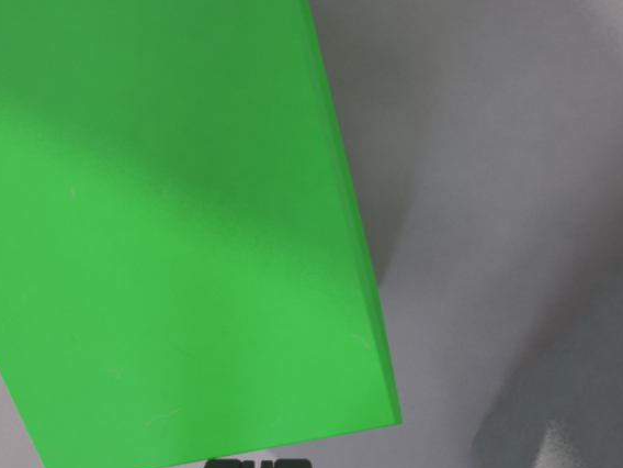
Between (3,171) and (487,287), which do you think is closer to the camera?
(3,171)

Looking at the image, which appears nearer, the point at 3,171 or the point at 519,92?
the point at 3,171

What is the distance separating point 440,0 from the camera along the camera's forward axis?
0.263ft

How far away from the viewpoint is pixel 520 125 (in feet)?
0.279

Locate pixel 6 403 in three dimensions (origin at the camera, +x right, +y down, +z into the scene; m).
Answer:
(-0.062, 0.035, 0.106)

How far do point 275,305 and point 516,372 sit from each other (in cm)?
6.3

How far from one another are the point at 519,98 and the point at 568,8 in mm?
15

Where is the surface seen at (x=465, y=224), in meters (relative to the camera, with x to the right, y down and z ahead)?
(0.027, -0.002, 0.090)

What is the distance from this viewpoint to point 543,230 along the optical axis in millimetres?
90

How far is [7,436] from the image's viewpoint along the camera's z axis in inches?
4.27

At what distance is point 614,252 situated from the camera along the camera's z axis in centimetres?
9.0

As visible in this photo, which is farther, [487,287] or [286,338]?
[487,287]

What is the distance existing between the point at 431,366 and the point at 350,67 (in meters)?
0.056

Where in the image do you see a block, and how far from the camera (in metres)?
(161, 215), 0.053 metres

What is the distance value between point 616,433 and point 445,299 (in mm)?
32

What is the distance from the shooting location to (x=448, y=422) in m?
0.102

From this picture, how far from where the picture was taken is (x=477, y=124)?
8.5 centimetres

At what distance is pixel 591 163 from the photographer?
8.6cm
